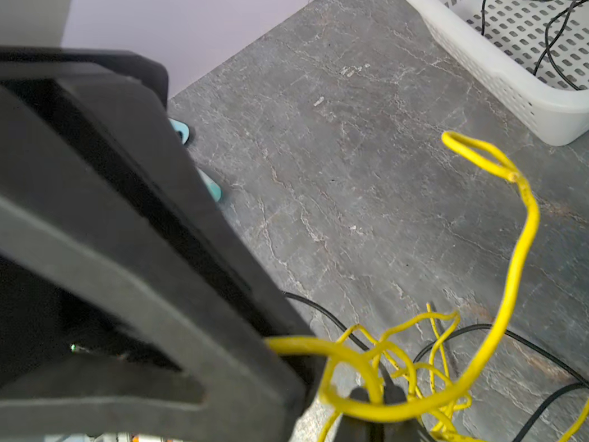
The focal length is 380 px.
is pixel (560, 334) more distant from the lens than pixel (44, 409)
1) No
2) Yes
2
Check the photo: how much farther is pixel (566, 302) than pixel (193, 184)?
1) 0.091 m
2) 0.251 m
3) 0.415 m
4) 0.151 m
4
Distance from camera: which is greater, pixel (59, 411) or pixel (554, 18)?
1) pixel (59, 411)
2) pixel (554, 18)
2
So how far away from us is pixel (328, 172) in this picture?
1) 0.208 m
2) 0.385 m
2
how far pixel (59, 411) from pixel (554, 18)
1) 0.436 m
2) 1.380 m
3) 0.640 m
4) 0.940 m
1
